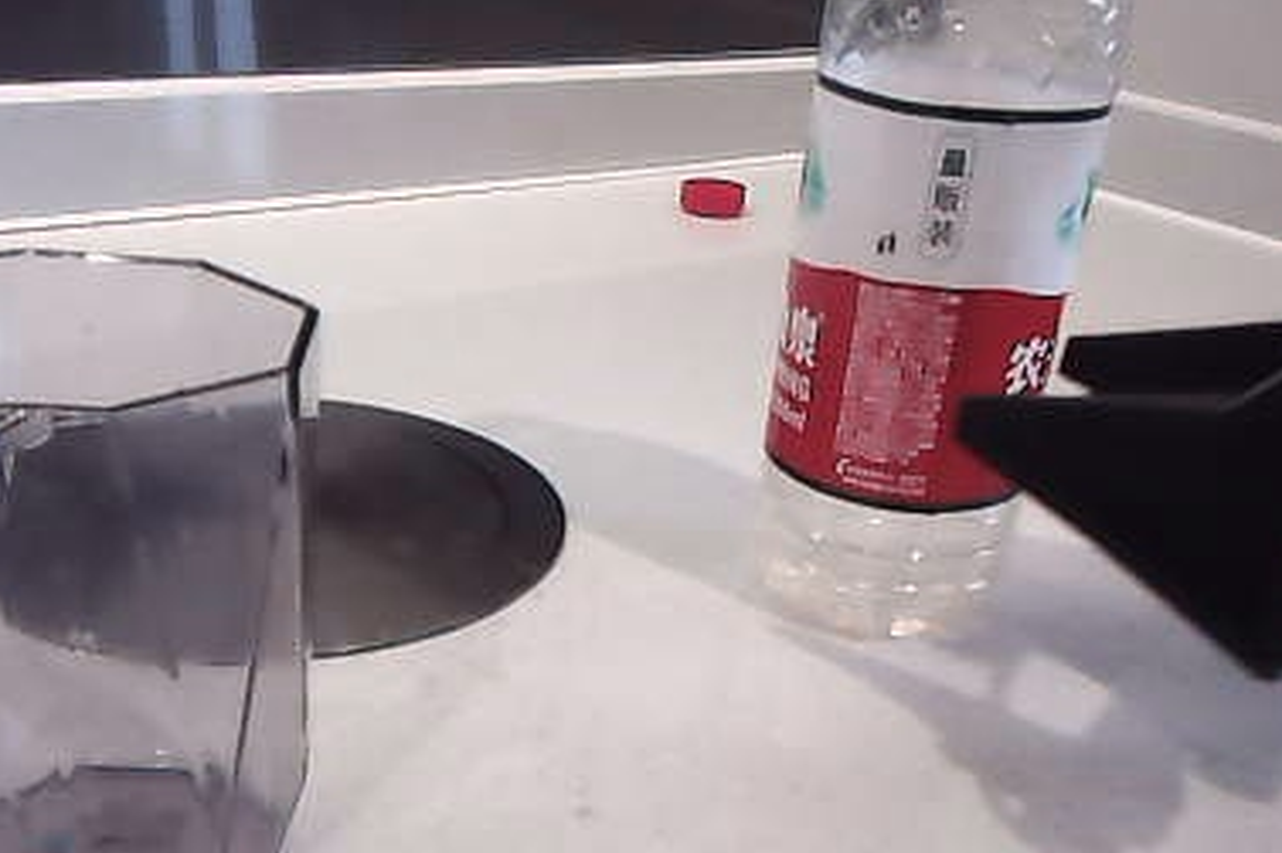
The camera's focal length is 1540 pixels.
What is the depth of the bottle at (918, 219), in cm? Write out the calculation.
True size ≈ 6.3 cm
Opposite edges: (801, 203), (1077, 241)
Size in the image = √((1077 - 801)² + (241 - 203)²) = 279 px
Distance from the camera = focal length · true size / size in the image = 1540 · 6.3 / 279 = 34.8 cm
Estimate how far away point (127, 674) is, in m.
0.24
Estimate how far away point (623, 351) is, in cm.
57.6
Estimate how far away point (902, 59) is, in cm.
32.9
